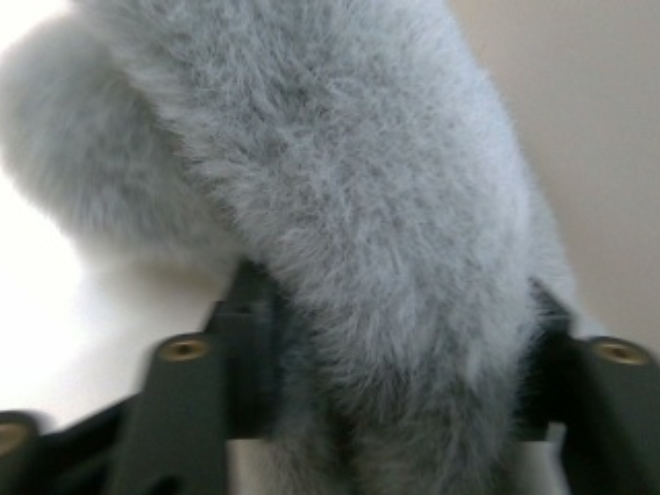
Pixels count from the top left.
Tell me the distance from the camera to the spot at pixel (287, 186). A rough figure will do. Estimated at 8 centimeters.
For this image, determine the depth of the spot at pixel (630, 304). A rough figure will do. Estimated at 18 centimeters.
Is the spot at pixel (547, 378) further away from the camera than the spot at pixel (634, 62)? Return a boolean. False
